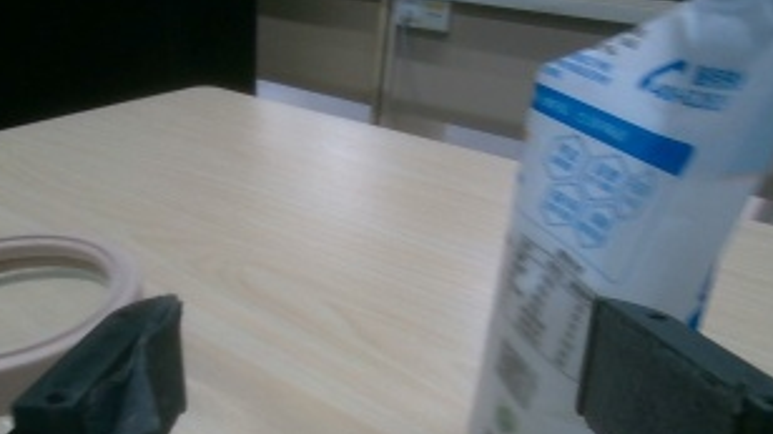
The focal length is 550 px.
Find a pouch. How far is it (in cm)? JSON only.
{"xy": [603, 252], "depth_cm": 14.2}
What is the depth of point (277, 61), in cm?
193.9
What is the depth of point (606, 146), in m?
0.139
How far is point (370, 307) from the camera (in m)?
0.333
